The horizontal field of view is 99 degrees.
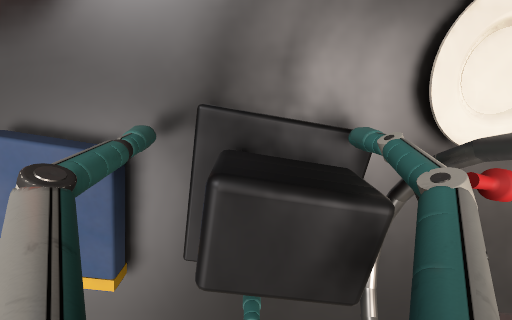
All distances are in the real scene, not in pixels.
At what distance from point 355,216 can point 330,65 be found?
110 millimetres

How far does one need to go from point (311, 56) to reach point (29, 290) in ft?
0.583

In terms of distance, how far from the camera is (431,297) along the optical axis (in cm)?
4.8

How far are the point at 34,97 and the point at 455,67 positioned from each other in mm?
307

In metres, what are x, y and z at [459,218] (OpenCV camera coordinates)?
(0.056, 0.016, 0.061)

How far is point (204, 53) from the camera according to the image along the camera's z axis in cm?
15.8

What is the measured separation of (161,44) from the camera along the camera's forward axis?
0.511 feet

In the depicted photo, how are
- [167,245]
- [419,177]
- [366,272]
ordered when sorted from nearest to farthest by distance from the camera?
1. [419,177]
2. [366,272]
3. [167,245]

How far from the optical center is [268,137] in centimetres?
16.6

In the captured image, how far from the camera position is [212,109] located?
0.520ft

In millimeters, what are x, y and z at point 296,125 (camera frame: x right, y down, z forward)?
(30, -26, 164)

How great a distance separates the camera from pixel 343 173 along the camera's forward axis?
15.8cm

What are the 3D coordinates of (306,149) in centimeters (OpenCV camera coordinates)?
(3.9, -0.8, 16.9)

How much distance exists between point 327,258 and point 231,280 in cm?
5.8

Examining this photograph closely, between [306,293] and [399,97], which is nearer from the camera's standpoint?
[306,293]

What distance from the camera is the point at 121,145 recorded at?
11.5cm

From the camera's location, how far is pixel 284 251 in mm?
127

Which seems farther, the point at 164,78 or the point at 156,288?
the point at 156,288

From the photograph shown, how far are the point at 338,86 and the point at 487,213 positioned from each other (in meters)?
0.191

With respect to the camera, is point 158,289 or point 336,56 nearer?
point 336,56

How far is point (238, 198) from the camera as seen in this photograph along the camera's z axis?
0.116 meters

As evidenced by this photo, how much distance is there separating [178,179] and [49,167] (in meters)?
0.113

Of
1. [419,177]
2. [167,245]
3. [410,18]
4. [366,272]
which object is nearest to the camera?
[419,177]
